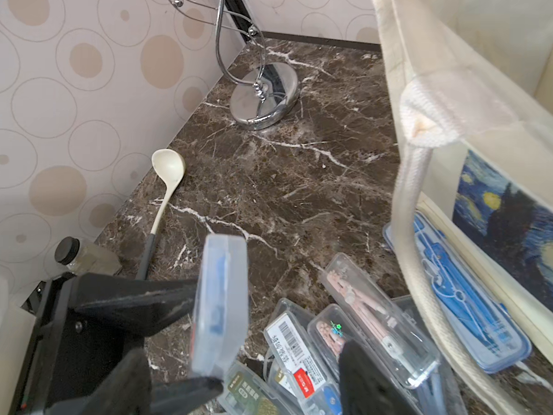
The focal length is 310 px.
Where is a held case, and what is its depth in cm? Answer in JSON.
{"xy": [219, 302], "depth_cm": 11.4}
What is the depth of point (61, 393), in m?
0.156
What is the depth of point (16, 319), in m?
0.167
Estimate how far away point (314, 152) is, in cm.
49.1
